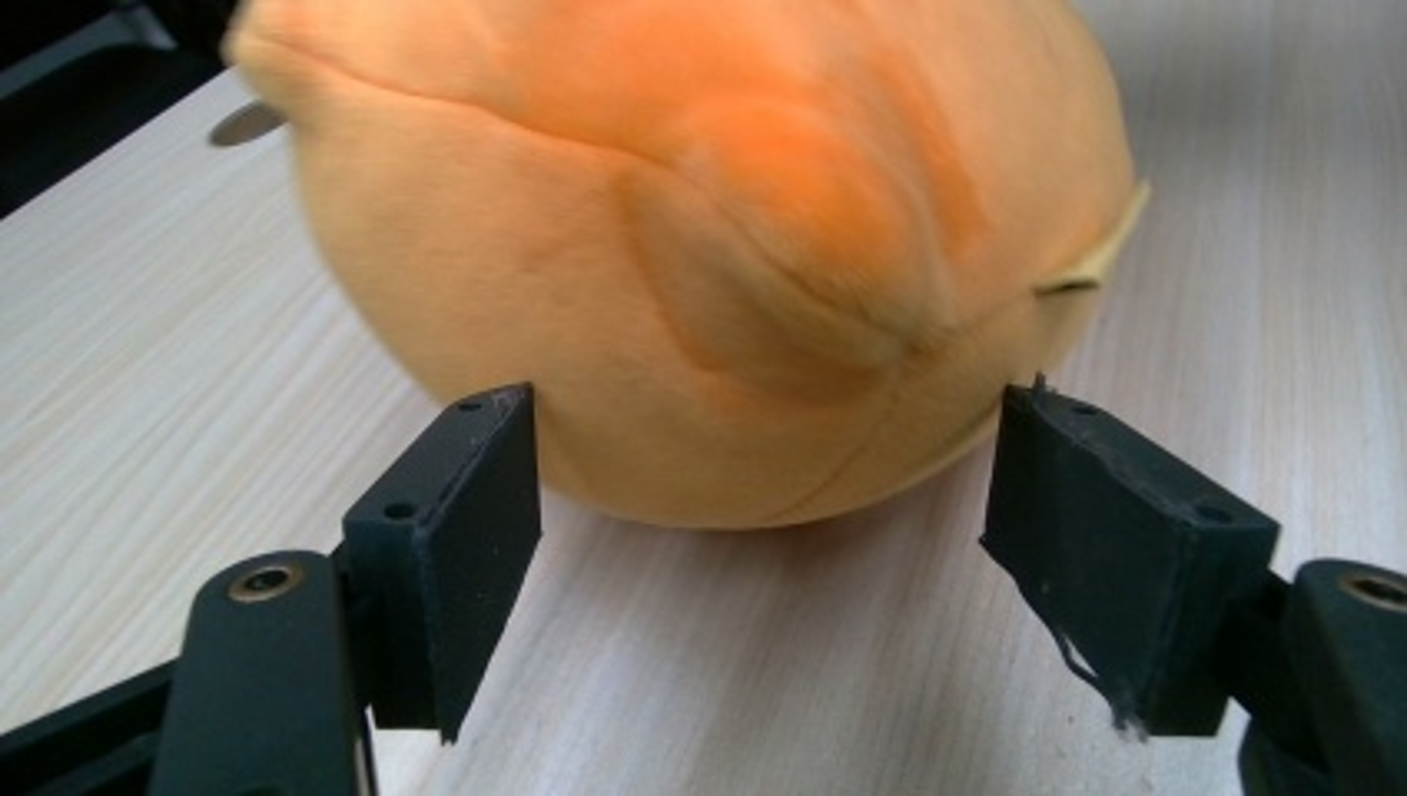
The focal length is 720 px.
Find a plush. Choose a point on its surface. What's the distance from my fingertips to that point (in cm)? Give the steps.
Where the fingertips would meet: at (764, 445), depth ≈ 11.4 cm
Plush: at (744, 217), depth ≈ 8.9 cm
Ahead = object depth − fingertip depth = 8.9 − 11.4 = -2.5 cm
Right of the fingertips ≈ -0.4 cm
Down from the fingertips ≈ -3.0 cm
Distance = √(ahead² + right² + down²) = √((-2.5)² + (-0.4)² + (-3.0)²) = 3.9 cm
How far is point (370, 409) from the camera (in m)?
0.198
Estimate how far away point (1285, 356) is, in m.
0.147
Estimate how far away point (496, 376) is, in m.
0.102
